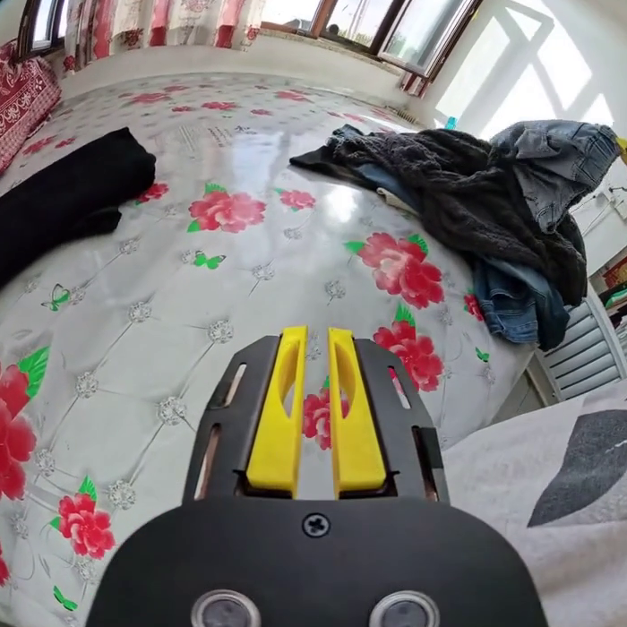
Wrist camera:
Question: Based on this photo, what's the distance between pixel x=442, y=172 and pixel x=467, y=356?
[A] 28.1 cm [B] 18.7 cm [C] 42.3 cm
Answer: C

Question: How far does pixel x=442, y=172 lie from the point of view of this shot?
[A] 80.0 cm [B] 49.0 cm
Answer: B

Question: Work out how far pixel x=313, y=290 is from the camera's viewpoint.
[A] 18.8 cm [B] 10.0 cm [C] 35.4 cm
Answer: C

